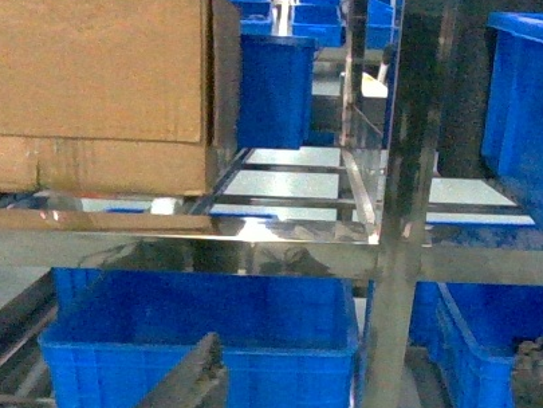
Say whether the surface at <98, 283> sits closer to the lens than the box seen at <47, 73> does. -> No.
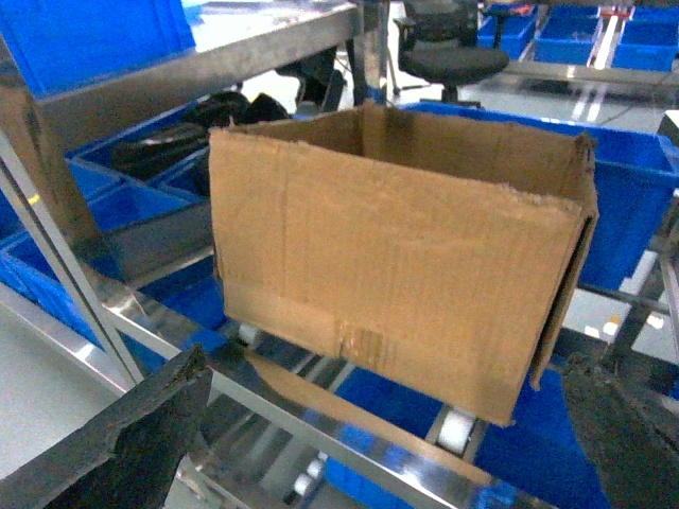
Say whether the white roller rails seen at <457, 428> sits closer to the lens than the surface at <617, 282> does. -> Yes.
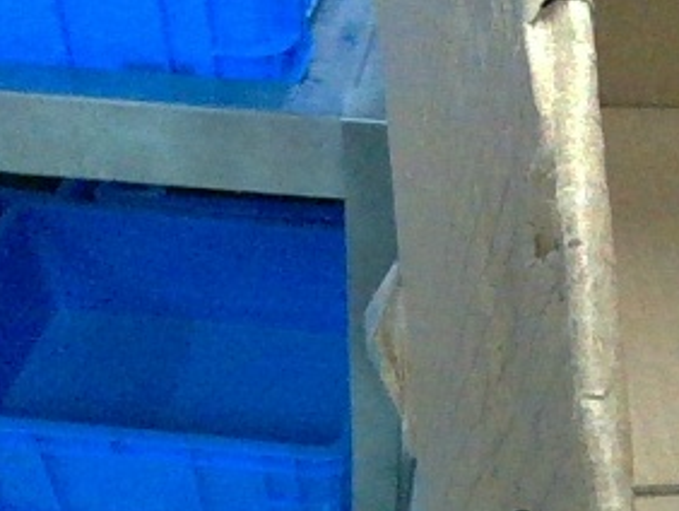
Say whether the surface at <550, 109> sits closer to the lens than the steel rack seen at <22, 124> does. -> Yes.
